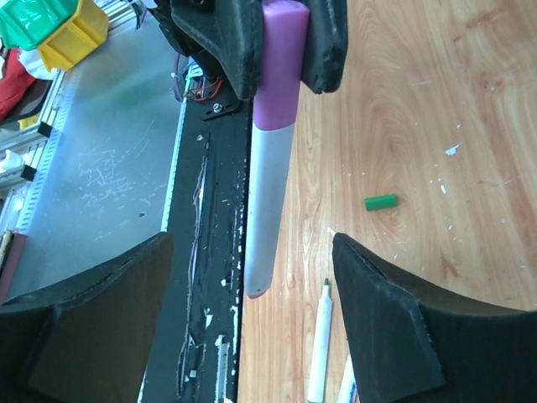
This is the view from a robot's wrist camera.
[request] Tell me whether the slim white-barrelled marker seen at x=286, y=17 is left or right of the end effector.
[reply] right
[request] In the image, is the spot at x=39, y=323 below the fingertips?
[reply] yes
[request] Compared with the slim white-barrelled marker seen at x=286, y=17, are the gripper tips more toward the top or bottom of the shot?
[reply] bottom
